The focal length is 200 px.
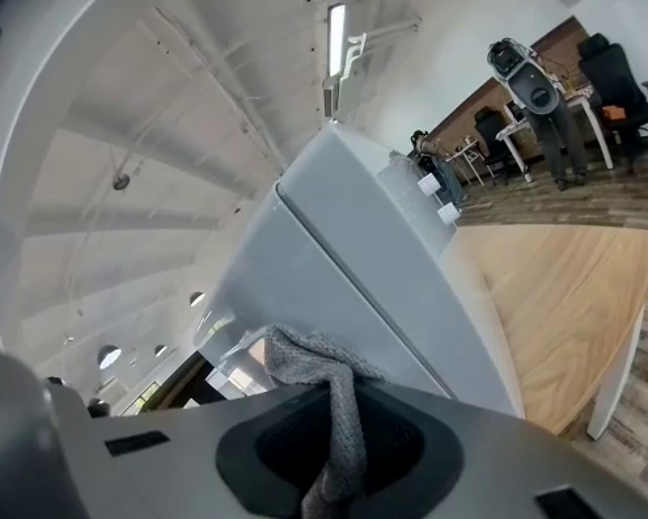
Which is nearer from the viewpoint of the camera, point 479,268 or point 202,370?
point 479,268

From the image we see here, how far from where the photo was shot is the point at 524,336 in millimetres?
158

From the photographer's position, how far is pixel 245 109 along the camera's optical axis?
8.824ft

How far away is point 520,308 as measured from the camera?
0.622ft

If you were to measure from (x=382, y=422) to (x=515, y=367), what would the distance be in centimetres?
21.1

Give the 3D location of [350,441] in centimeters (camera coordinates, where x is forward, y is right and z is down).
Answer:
(6.0, 0.8, 7.2)

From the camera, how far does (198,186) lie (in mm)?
3799

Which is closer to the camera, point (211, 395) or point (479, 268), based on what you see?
point (479, 268)

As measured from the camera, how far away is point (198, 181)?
365.9 centimetres

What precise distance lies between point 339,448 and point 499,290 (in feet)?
1.110

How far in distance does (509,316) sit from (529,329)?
0.128ft

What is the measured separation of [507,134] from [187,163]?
15.421ft

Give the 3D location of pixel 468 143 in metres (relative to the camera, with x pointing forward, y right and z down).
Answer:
(2.818, 2.514, -2.191)

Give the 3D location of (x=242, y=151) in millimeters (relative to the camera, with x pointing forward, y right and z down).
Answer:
(3819, -1695, -2233)

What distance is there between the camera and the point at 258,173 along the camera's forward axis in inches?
199.04

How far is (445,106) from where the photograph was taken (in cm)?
269.6

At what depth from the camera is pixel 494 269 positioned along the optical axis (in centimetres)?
29.3

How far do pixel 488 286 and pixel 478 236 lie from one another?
0.722 ft

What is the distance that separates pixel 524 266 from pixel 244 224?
21.573ft

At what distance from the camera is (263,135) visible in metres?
3.613
